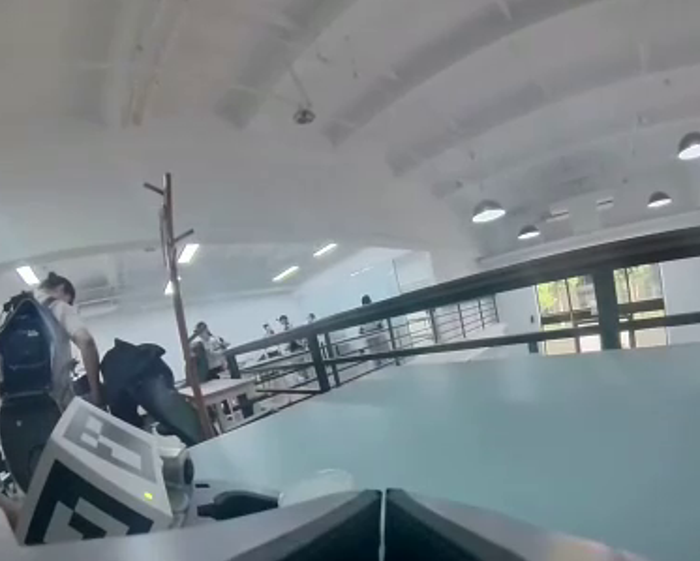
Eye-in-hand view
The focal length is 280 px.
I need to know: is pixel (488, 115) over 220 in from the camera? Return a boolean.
false
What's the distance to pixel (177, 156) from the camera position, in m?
3.23 m
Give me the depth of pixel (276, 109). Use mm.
3417 mm
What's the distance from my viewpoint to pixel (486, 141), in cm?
446 cm
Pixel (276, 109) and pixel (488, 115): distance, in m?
3.01 m
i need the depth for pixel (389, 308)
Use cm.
120 cm
